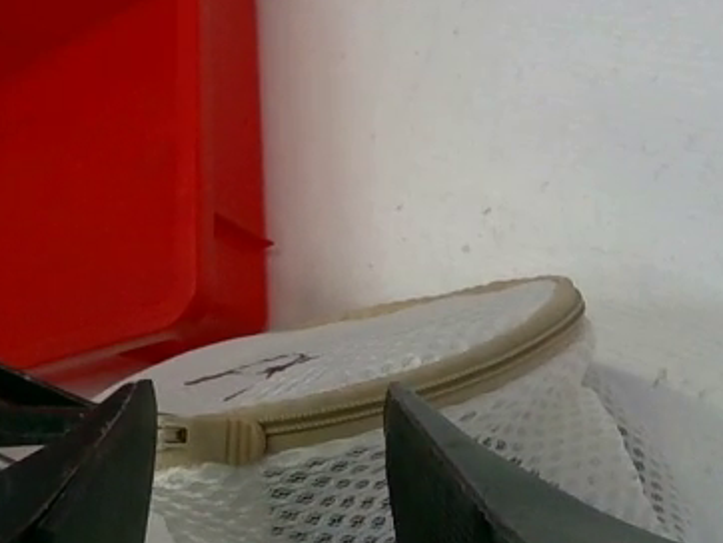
Identify the one closer to the camera: the spot at pixel column 710, row 468 or the spot at pixel column 508, row 40.
The spot at pixel column 710, row 468.
How far away from the viewer does the spot at pixel column 498, row 274 sit? No need to be exact.
Roughly 14 inches.
Guess how far the spot at pixel column 614, row 226 is from the lens. No need to be exact.
Roughly 13 inches.
Looking at this photo, what's the depth of the spot at pixel column 190, row 30? No need to be exact.
Roughly 15 inches.
